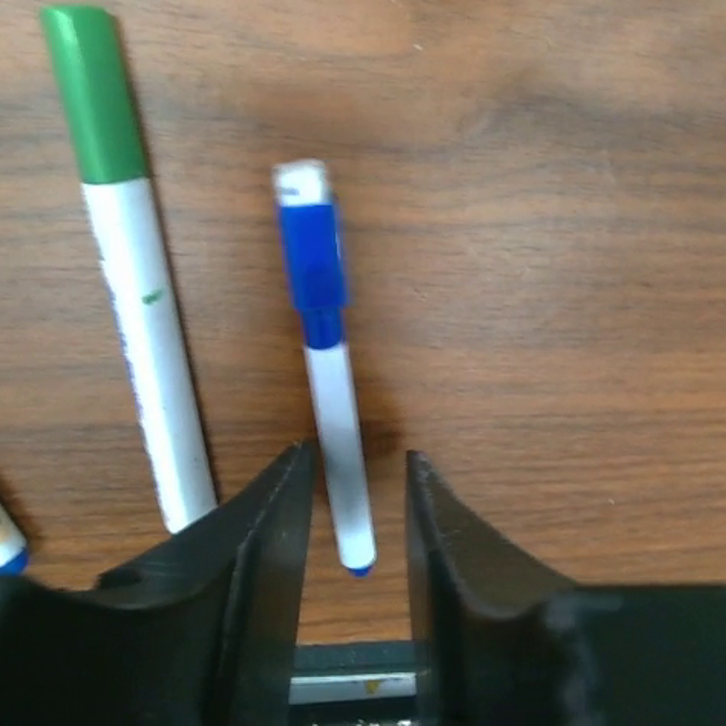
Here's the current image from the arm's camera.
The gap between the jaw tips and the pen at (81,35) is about 10.5 centimeters.
